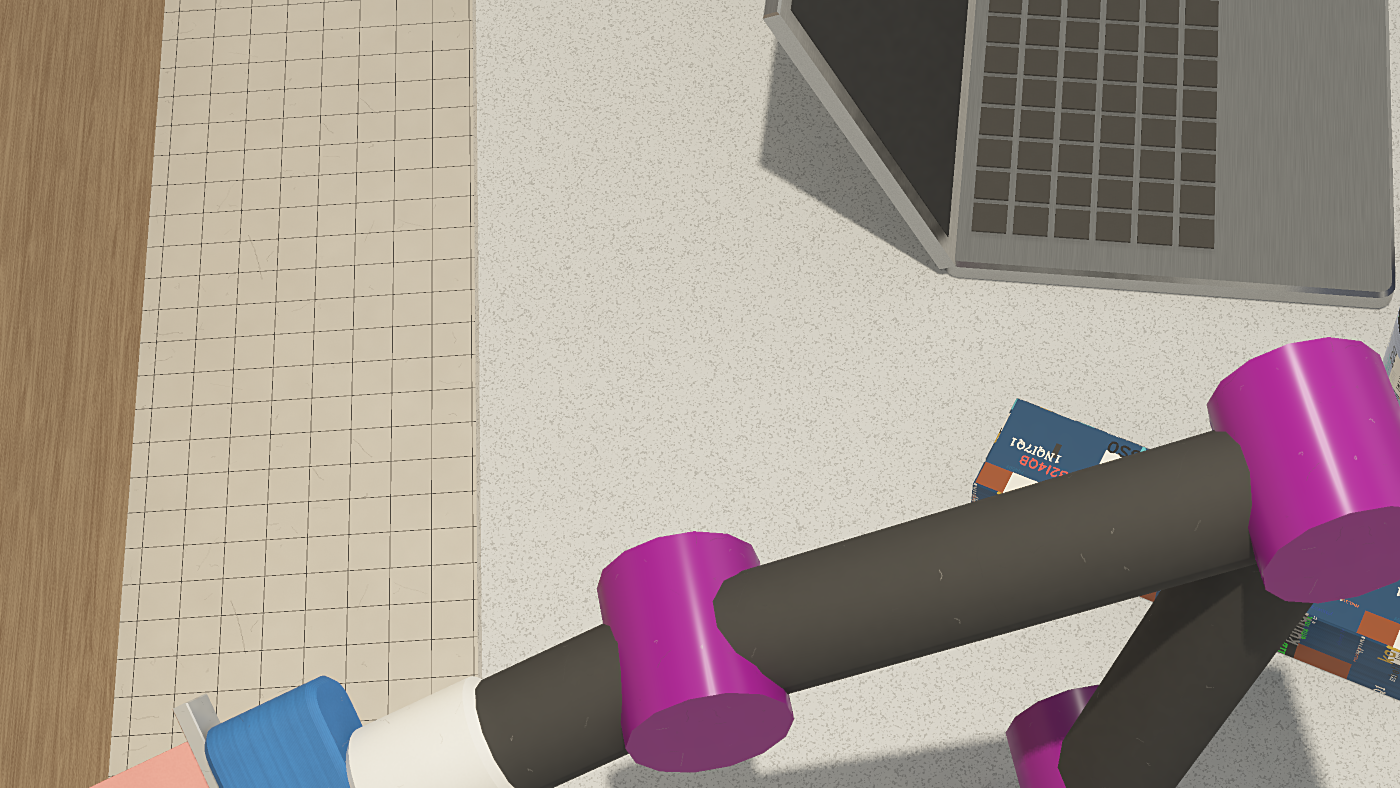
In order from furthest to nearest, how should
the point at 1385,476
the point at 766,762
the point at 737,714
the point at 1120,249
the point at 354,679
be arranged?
1. the point at 354,679
2. the point at 1120,249
3. the point at 766,762
4. the point at 737,714
5. the point at 1385,476

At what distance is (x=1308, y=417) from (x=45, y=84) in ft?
4.024

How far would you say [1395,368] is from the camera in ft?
3.597

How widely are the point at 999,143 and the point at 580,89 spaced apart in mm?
207

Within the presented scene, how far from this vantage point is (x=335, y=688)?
0.907m

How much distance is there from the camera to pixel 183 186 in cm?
215.1

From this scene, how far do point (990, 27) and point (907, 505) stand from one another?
26.6cm

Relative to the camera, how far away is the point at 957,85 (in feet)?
4.193

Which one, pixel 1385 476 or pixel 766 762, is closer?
pixel 1385 476

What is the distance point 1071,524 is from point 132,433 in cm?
132.6

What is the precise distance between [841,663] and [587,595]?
1.094ft

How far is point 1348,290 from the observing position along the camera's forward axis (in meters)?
1.221

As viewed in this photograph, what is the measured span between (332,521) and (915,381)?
0.850 m

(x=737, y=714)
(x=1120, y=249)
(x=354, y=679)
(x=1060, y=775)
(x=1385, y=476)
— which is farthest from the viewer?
(x=354, y=679)

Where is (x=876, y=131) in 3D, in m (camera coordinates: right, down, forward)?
(0.077, -0.115, 1.177)

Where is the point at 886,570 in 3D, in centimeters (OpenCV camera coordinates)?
(5.8, 5.4, 83.2)

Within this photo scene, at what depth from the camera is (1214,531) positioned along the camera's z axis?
79.6cm

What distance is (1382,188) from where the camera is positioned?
4.106ft

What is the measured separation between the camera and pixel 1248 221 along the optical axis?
124.4 cm

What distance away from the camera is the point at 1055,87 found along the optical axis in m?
1.290

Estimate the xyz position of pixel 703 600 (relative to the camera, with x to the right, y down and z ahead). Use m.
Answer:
(0.001, 0.066, 0.856)

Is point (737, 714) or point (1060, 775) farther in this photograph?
point (1060, 775)
